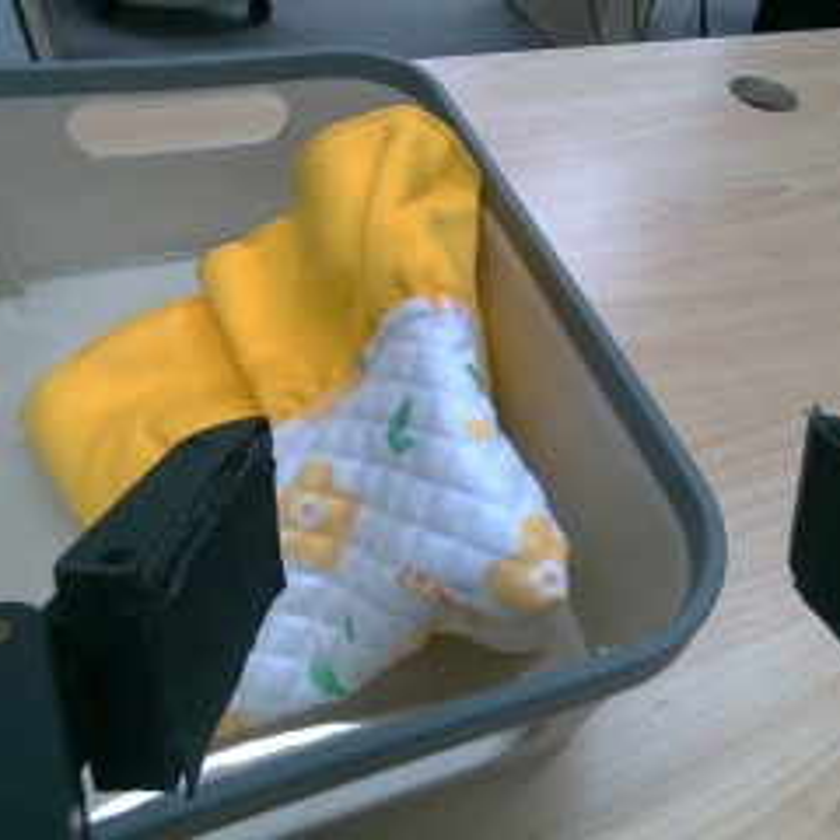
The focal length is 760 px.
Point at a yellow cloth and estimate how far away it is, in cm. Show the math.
Location: (243, 351)
Edge pixels: (30, 436), (477, 175)
Size in the image = sqrt((477 - 30)**2 + (436 - 175)**2) = 518 px
Actual size ~ 17.1 cm
Depth = focal length * actual size / size in the image = 760 * 17.1 / 518 = 25.1 cm
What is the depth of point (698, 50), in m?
0.556
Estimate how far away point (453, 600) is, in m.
0.183
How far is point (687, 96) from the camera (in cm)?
50.8
